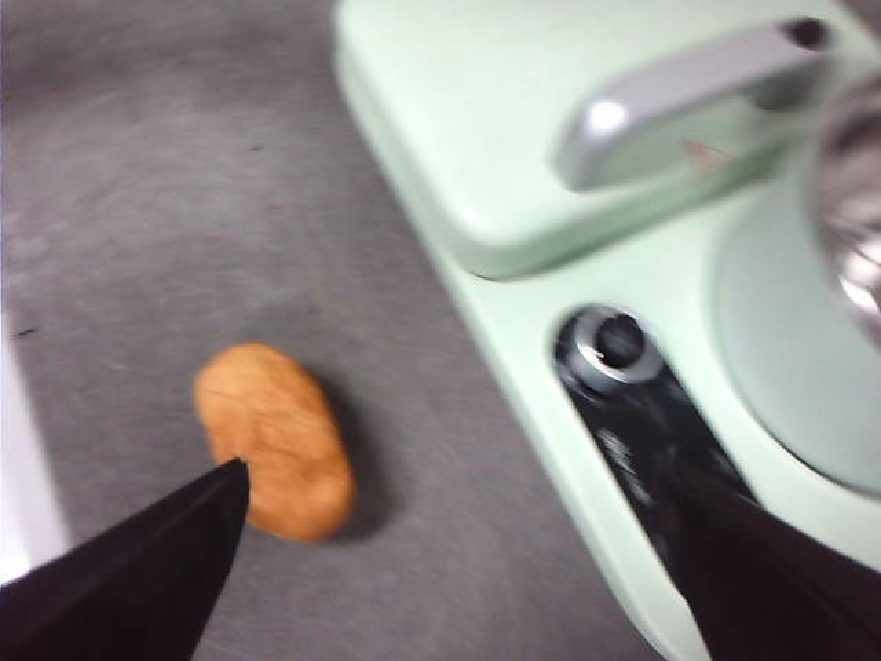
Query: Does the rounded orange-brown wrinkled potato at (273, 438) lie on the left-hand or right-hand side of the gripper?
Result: Left
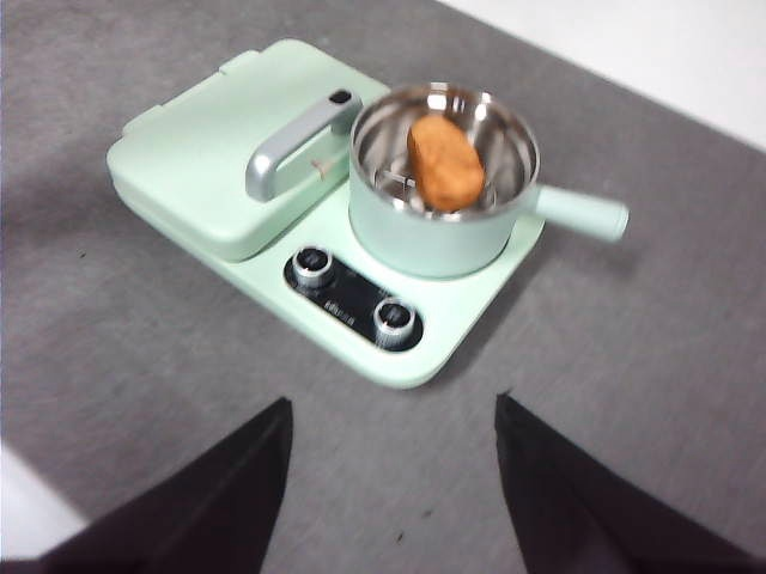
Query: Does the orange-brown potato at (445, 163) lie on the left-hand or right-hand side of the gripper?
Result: Right
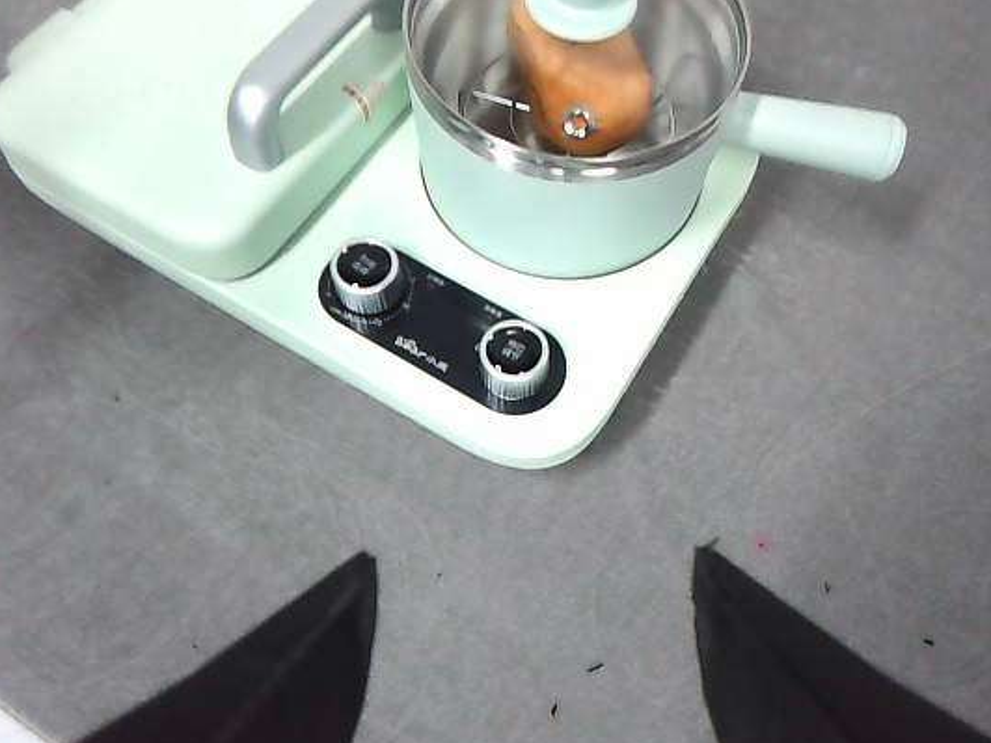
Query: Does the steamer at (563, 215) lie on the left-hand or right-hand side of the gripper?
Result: Right
